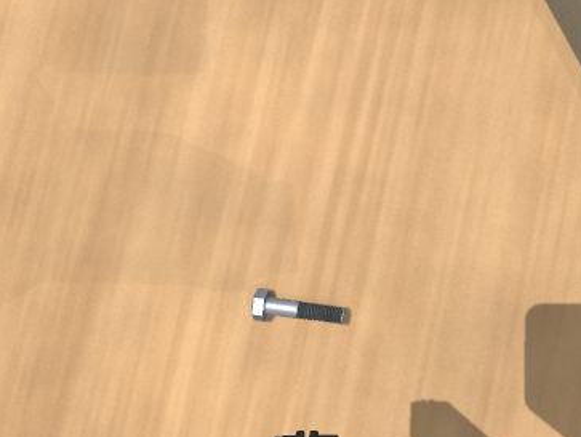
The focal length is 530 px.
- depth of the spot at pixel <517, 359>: 6.6 inches
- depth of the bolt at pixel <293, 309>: 6.9 inches
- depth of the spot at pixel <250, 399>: 7.3 inches
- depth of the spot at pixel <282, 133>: 7.3 inches
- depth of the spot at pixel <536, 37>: 6.7 inches
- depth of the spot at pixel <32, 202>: 7.9 inches
